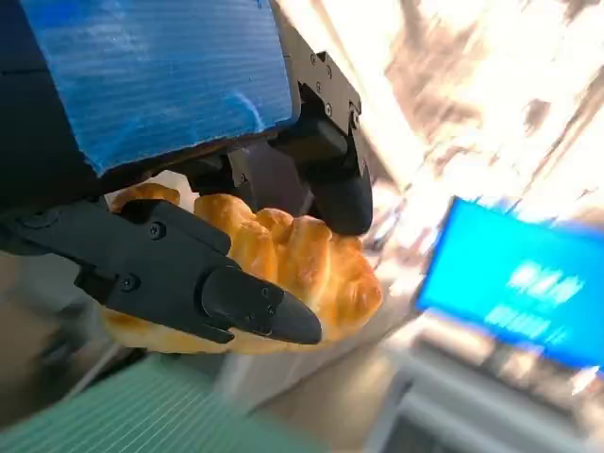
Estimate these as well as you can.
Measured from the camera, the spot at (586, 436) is seven hundred eighty-two millimetres away.
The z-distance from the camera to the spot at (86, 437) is three hundred eight millimetres.
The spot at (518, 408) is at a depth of eight hundred nine millimetres.
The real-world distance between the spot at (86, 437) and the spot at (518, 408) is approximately eight hundred fifty-eight millimetres.
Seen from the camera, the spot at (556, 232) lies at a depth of nine hundred sixty-six millimetres.
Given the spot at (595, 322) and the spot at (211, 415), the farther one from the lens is the spot at (595, 322).
